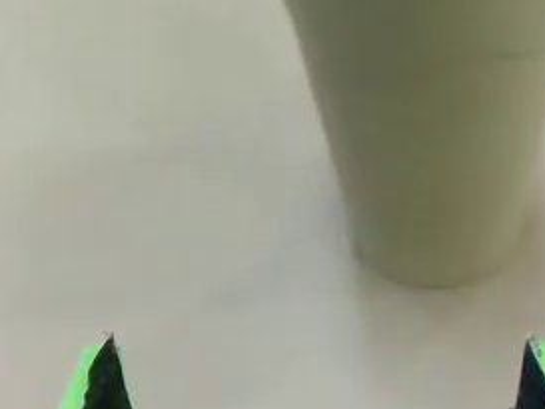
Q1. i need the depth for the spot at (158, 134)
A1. The depth of the spot at (158, 134) is 33 centimetres.

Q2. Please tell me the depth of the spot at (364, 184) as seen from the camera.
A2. The spot at (364, 184) sits 22 centimetres from the camera.

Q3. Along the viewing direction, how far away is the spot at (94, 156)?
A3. From the viewpoint of this photo, the spot at (94, 156) is 33 centimetres away.

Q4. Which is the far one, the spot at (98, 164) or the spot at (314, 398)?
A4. For the spot at (98, 164) versus the spot at (314, 398), the deeper object is the spot at (98, 164).

